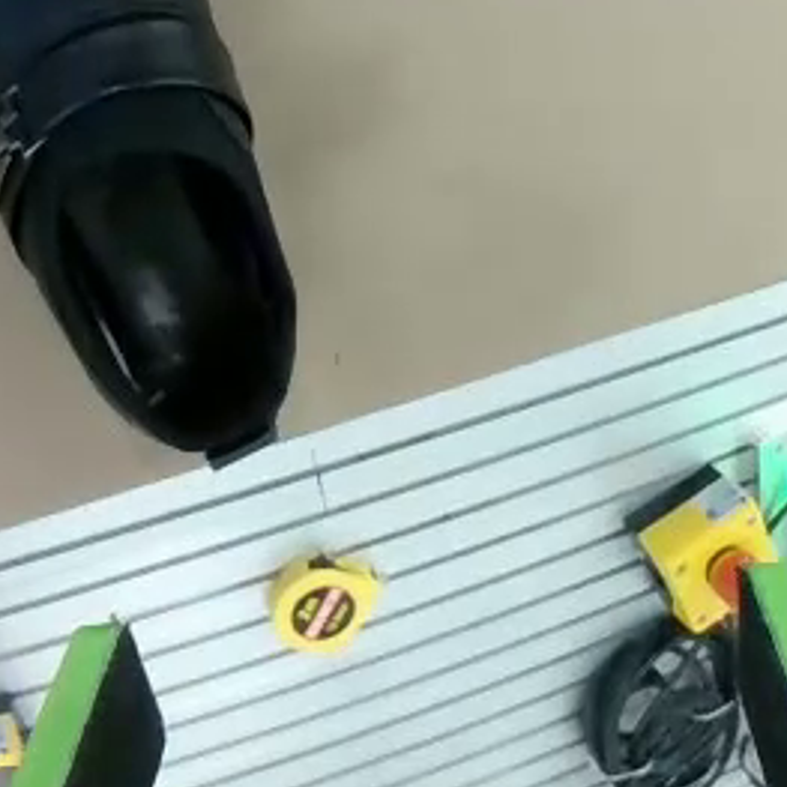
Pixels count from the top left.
Side to side, the width of the small yellow tape measure at (x=321, y=599) is about 6.2 centimetres.
Along the camera's viewing axis, the small yellow tape measure at (x=321, y=599) is 63.1 centimetres out.
